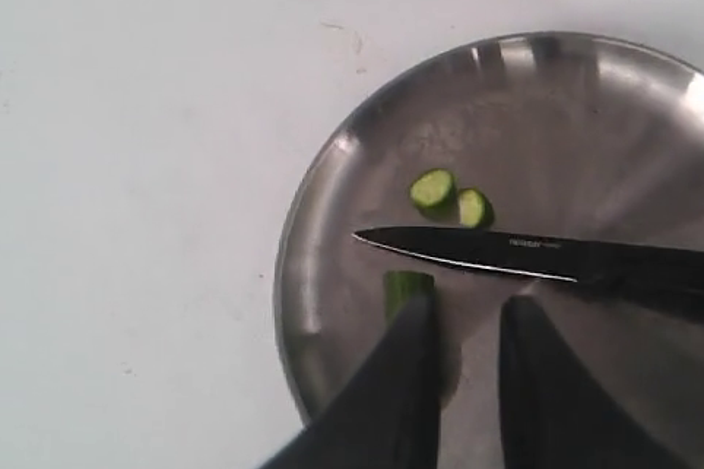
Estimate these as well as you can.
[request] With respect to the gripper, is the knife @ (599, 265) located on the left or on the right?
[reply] right
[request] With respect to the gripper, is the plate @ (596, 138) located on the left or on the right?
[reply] right
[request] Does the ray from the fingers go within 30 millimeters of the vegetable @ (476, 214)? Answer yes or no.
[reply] no
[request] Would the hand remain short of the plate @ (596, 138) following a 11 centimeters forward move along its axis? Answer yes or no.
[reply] yes
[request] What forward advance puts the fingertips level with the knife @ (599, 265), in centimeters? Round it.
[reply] 19
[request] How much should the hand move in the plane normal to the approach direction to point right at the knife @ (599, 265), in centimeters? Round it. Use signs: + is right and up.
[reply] 6, -9
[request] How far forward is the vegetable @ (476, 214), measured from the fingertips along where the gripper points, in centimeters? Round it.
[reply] 22
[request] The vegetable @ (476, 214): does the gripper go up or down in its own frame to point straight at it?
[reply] down
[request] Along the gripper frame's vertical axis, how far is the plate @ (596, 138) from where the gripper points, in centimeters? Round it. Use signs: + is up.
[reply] -5
